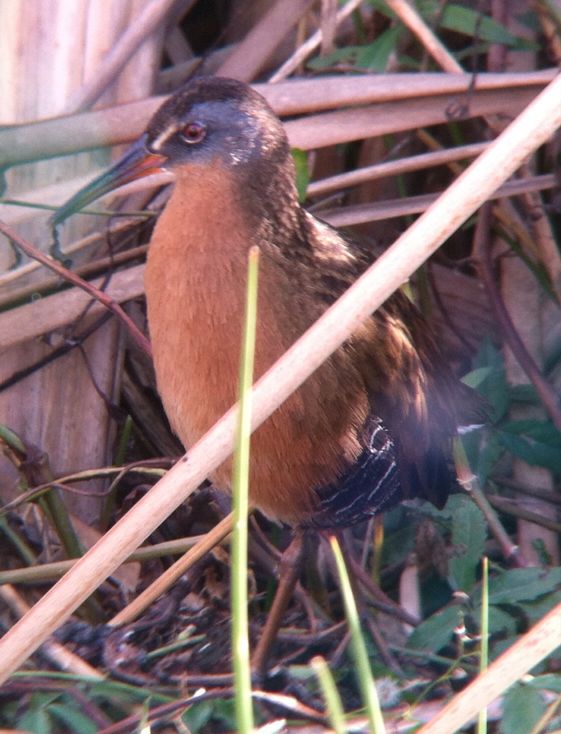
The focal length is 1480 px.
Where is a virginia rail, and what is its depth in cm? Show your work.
Pixel: (303, 271)
Edges: (159, 110), (391, 503)
Apparent size = sqrt((391 - 159)**2 + (503 - 110)**2) = 456 px
True size ~ 13.5 cm
Distance = focal length * true size / apparent size = 1480 * 13.5 / 456 = 43.8 cm
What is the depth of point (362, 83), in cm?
51.3
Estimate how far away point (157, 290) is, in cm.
43.3
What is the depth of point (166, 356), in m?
0.43
